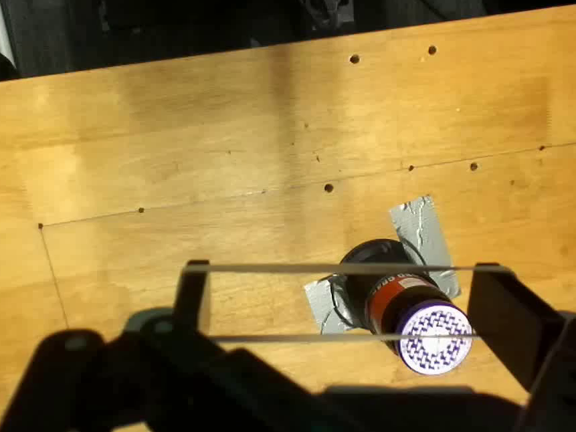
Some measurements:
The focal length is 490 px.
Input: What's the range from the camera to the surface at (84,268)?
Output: Maybe 500 millimeters.
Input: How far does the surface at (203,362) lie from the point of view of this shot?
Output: I'd say 95 millimeters.
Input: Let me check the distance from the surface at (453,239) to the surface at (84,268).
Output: About 400 millimeters.
